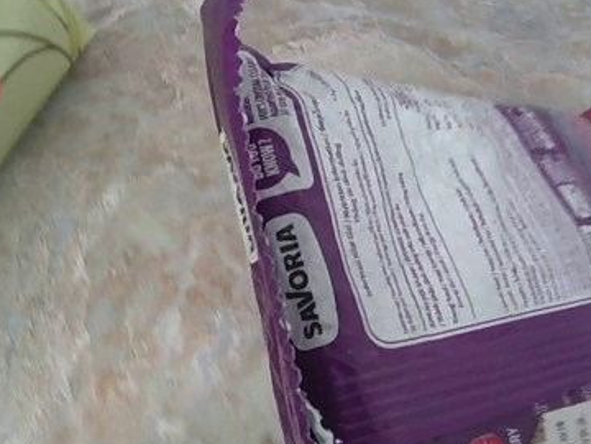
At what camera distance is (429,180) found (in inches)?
4.77

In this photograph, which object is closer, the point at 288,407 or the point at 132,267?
the point at 288,407

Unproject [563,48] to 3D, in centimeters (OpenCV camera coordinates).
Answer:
(9.7, -6.2, 23.5)

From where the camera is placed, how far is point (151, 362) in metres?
0.204

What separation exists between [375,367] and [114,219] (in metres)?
0.147

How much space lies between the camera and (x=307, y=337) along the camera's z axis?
97 millimetres

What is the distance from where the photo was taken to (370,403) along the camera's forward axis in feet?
0.311

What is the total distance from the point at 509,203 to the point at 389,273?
0.037 metres

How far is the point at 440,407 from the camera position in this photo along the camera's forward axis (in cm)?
9.9

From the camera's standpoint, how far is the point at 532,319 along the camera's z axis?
0.114m

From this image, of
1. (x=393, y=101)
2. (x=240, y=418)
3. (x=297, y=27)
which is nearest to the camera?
(x=393, y=101)

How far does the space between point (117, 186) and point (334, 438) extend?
15.7cm

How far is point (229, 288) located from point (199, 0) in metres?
0.114

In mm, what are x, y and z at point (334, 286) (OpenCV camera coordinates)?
(6, 10, 101)

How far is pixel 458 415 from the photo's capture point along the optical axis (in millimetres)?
100

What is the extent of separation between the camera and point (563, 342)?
116 mm

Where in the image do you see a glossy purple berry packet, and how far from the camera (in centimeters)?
(463, 314), 10.8 centimeters

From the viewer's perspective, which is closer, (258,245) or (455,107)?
(258,245)
